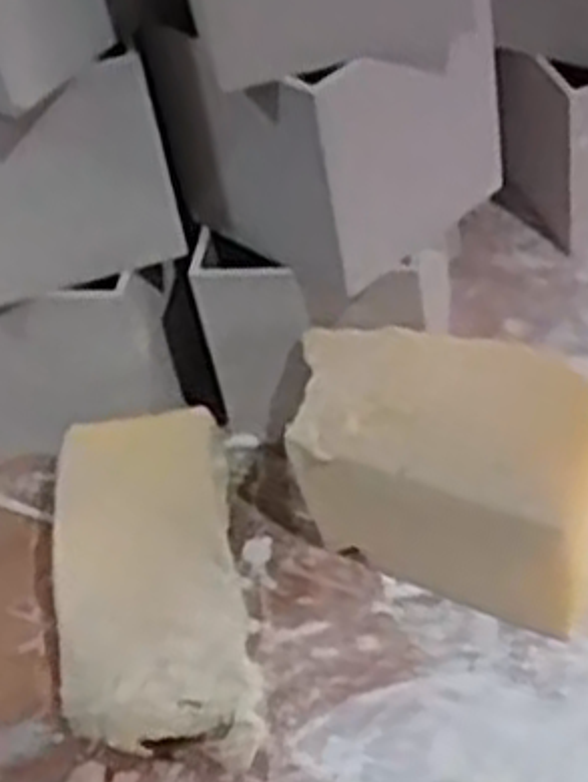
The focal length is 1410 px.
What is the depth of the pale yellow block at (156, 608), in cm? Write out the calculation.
Edges: (180, 409), (234, 764)
Actual size ≈ 16.6 cm
Size in pixels = √((234 − 180)² + (764 − 409)²) = 359 px
Distance = focal length × actual size / size in pixels = 1410 × 16.6 / 359 = 65.2 cm
